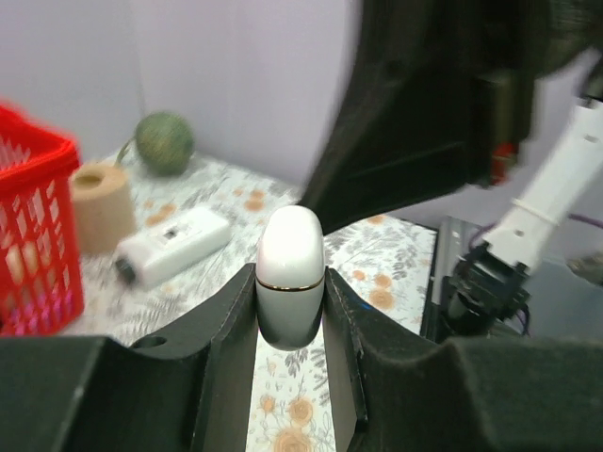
What distance separates pixel (154, 271) from the camera?
Answer: approximately 51.9 centimeters
Which of pixel (246, 350) or pixel (227, 437) is the shorter distance from the camera?
Answer: pixel (227, 437)
So which is further, pixel (448, 272) or pixel (512, 52)?
Answer: pixel (448, 272)
In three-dimensional space, how far apart are pixel (253, 143) and pixel (246, 350)?
Answer: approximately 77.1 centimeters
Report the depth value at pixel (253, 143).
Answer: approximately 83.4 centimeters
From the camera, how far is pixel (167, 68)?
Answer: approximately 81.2 centimeters
If you measured straight from pixel (154, 271) to pixel (448, 272) with a ruler, what would you get?
Answer: approximately 48.0 centimeters
